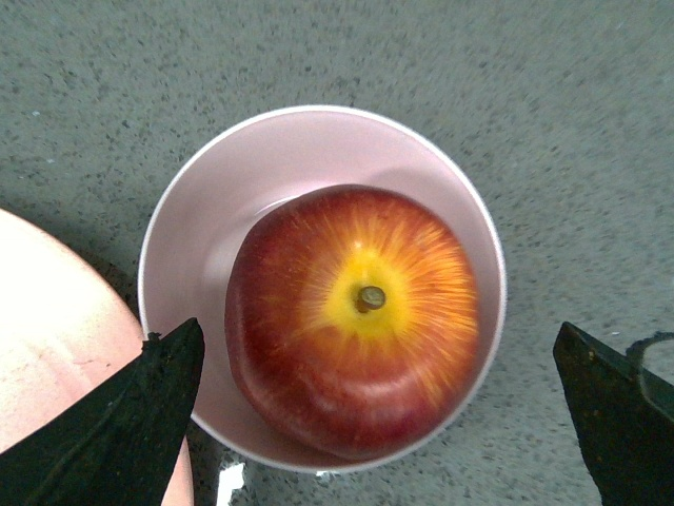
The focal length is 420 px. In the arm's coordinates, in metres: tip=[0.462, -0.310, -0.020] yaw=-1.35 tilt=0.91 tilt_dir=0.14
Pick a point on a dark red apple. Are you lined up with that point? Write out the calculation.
Dark red apple: at (353, 316)
Where the gripper would land, going straight down: (378, 336)
Gap right in the image ≈ -0.006 m
Gap up in the image ≈ 0.004 m
Image right, in the arm's axes = (cos(yaw), sin(yaw)) = (cos(-1.35), sin(-1.35)) = (0.219, -0.976)
Image up, in the arm's axes = (-sin(yaw), cos(yaw)) = (0.976, 0.219)
Move = gap right × image right + gap up × image up = -0.006 × (0.219, -0.976) + 0.004 × (0.976, 0.219) = (0.003, 0.007) m
New position = tip + move = (0.462, -0.310) + (0.003, 0.007) = (0.465, -0.303) m
Distance to move = √(0.003² + 0.007²) = 0.008 m
Lined up (within 0.02 m)? 0.008 < 0.02, so yes
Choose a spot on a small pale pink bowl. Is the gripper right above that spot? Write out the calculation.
Small pale pink bowl: at (210, 210)
Where the gripper would land, going straight down: (378, 336)
Gap right in the image ≈ -0.050 m
Gap up in the image ≈ 0.049 m
Image right, in the arm's axes = (cos(yaw), sin(yaw)) = (cos(-1.35), sin(-1.35)) = (0.219, -0.976)
Image up, in the arm's axes = (-sin(yaw), cos(yaw)) = (0.976, 0.219)
Move = gap right × image right + gap up × image up = -0.050 × (0.219, -0.976) + 0.049 × (0.976, 0.219) = (0.037, 0.060) m
New position = tip + move = (0.462, -0.310) + (0.037, 0.060) = (0.499, -0.250) m
Distance to move = √(0.037² + 0.060²) = 0.070 m
Lined up (within 0.02 m)? 0.070 ≥ 0.02, so no
